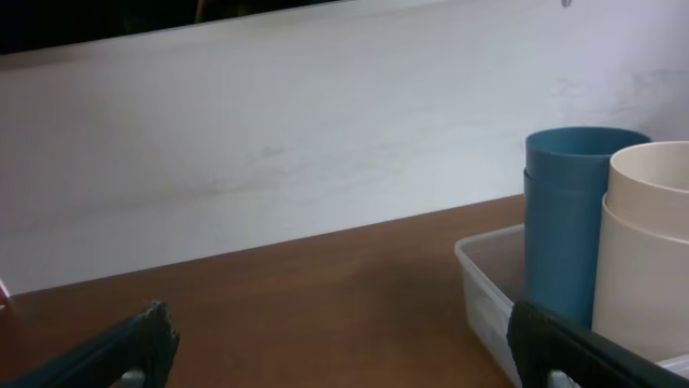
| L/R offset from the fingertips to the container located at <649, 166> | Right: 8.8 in |
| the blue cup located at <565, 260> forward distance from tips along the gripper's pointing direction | 7.2 in |
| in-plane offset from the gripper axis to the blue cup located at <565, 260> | Right: 7.7 in; down: 4.6 in |
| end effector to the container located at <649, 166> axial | 6.6 in |
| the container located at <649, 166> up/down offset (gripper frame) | Down: 0.8 in |
